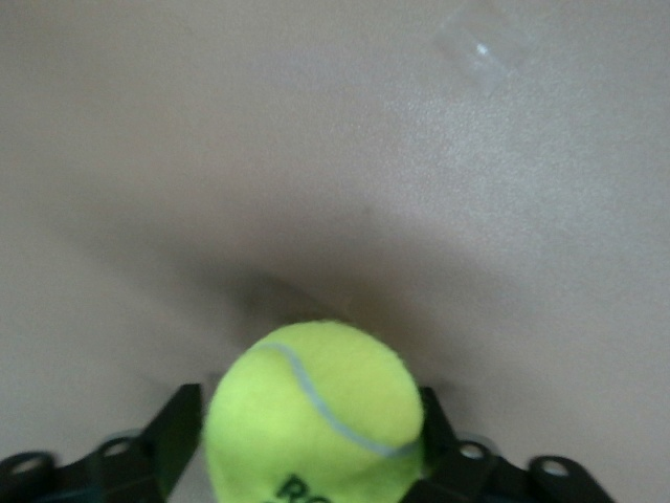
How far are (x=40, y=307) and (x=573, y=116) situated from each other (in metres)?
0.231

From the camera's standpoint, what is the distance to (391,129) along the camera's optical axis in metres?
0.150

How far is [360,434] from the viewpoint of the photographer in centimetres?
10.9

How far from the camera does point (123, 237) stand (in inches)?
6.73

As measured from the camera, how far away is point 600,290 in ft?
0.474

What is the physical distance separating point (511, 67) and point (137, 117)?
0.477ft

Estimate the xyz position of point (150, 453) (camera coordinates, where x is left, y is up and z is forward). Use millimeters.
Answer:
(54, -57, 115)

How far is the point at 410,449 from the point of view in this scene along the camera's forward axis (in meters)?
0.116

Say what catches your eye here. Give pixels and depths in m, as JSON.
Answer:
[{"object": "ball", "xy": [314, 419], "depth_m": 0.108}]

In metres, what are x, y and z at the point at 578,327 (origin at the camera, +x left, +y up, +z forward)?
(-0.088, -0.027, 0.147)

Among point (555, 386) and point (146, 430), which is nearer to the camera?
point (146, 430)

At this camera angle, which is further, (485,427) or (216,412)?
(485,427)

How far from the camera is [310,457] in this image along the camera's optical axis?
0.351ft

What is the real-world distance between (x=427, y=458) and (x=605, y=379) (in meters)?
0.076

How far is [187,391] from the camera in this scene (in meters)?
0.142

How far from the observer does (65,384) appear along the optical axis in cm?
18.2

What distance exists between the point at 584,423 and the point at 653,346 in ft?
0.123

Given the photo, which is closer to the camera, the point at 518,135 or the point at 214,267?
the point at 518,135
